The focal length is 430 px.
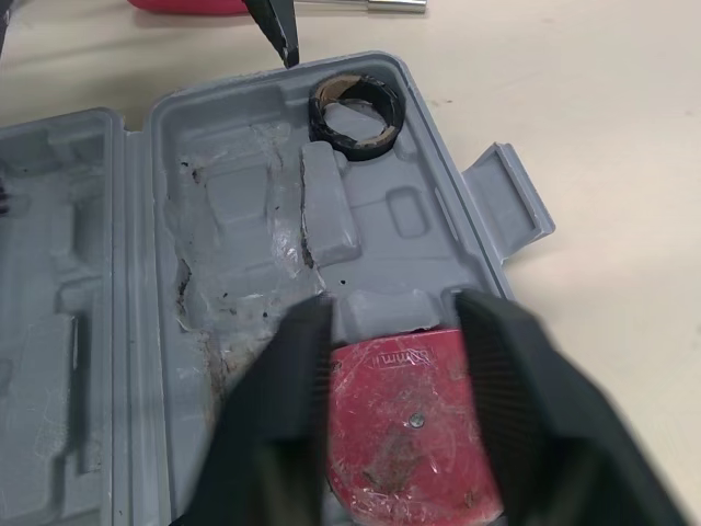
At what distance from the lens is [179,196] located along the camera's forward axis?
186 millimetres

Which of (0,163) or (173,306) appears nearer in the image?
(173,306)

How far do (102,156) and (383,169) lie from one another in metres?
0.128

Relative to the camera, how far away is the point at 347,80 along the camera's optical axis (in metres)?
0.195

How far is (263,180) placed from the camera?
7.54 inches

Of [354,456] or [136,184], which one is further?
[136,184]

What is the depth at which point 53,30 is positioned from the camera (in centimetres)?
26.1

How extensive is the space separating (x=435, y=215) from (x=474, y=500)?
102mm

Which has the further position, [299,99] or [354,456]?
[299,99]

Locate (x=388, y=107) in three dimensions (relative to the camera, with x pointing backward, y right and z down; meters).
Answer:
(-0.194, 0.016, -0.070)

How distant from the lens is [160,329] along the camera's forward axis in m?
0.145

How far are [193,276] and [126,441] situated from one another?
0.062 metres

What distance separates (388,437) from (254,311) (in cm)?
7.0

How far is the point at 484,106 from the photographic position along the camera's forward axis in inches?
8.40

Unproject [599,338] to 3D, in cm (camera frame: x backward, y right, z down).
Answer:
(-16.1, 9.3, 2.8)

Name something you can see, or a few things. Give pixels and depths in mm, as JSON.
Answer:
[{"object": "red tape measure", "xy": [411, 429], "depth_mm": 121}, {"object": "black tape roll", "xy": [357, 111], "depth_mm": 197}]

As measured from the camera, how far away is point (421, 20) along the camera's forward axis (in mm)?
247

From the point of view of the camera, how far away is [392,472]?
115mm
